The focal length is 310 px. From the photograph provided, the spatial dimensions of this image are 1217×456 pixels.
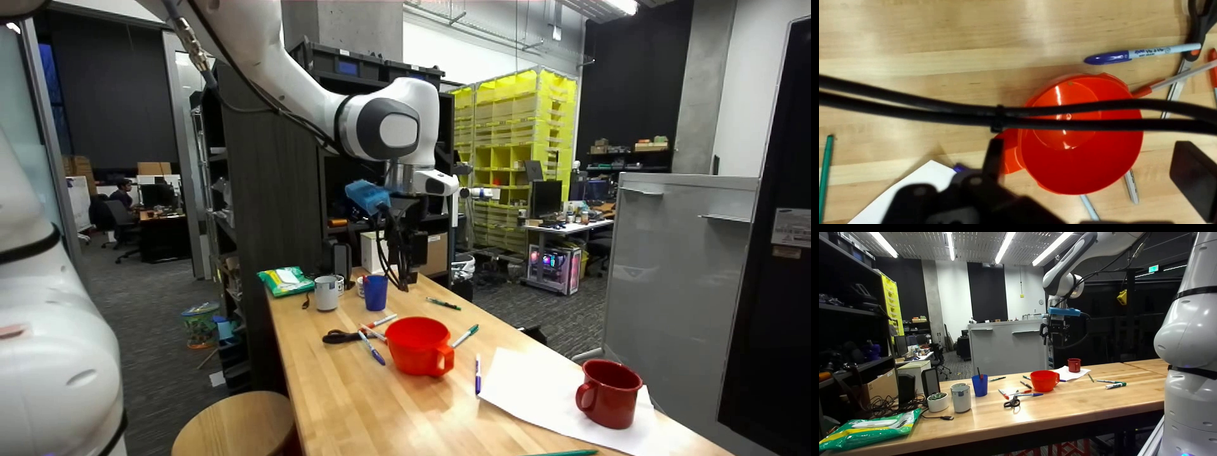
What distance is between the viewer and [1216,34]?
0.389 metres

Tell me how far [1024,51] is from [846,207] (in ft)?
1.011

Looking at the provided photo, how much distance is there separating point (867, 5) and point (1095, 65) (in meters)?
0.271

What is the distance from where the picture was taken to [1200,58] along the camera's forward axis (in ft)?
1.294

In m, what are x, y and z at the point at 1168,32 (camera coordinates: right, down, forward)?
(0.192, -0.102, 0.382)

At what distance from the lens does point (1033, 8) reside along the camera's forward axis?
0.360 m

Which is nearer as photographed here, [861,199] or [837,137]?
[837,137]

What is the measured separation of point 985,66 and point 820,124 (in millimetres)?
208

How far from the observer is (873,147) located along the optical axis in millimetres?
392

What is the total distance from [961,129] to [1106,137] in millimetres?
181

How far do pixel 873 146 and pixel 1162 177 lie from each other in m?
0.404

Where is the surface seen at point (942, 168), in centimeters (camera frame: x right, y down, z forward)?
(-9.8, 7.4, 40.4)

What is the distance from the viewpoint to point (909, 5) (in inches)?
13.67

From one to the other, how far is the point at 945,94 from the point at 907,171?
0.116 m

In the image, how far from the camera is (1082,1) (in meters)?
0.363

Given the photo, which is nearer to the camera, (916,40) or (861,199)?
(916,40)

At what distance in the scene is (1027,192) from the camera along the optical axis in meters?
0.432

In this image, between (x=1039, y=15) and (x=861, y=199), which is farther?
(x=861, y=199)

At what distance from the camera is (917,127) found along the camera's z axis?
0.390 m

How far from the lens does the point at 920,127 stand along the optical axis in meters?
0.390

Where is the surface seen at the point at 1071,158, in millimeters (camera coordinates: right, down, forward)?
(67, 57, 378)
